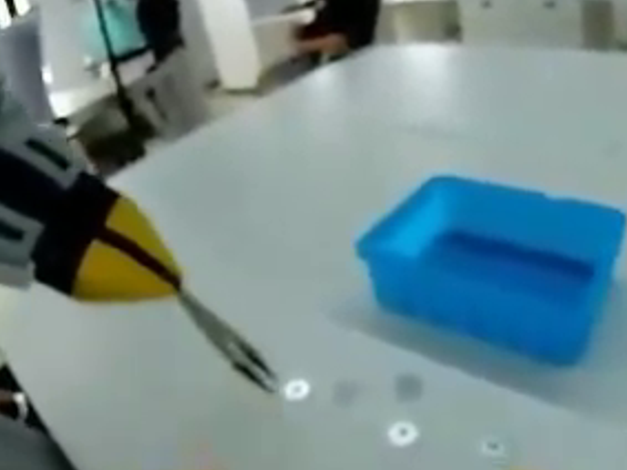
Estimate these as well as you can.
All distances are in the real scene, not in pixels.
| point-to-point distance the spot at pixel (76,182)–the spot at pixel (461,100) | 64.4 cm |
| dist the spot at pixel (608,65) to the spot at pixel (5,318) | 109.5 cm |
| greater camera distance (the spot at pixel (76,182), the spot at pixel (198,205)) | the spot at pixel (198,205) |
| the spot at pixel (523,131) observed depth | 56.1 cm |
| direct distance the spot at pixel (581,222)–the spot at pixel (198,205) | 44.7 cm |
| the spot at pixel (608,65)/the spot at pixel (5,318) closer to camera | the spot at pixel (5,318) |
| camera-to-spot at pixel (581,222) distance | 31.0 cm |
